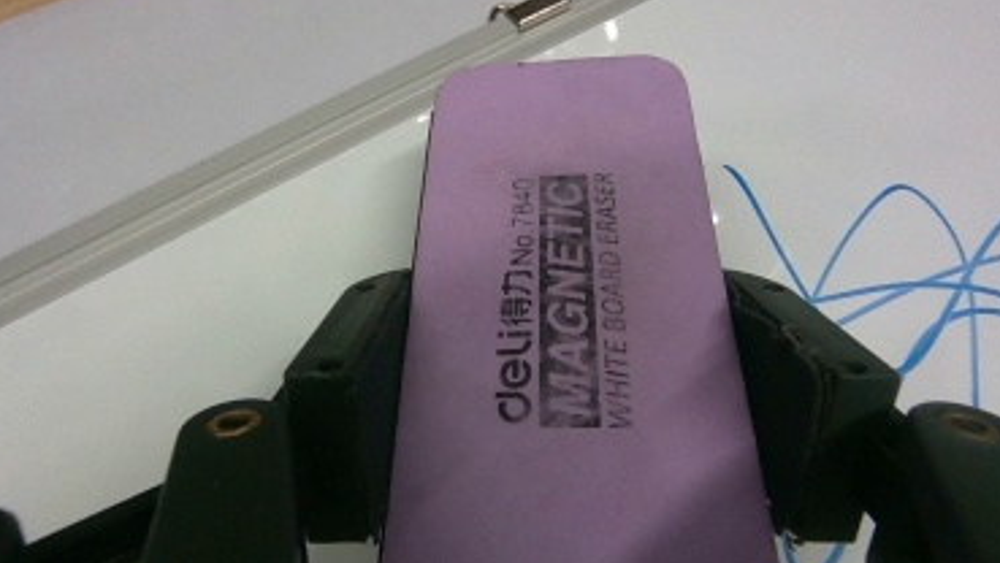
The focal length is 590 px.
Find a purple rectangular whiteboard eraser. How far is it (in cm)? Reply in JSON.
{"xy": [581, 499], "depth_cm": 7.4}
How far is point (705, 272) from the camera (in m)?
0.088
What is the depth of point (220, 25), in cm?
18.8
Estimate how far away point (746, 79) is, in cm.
15.9
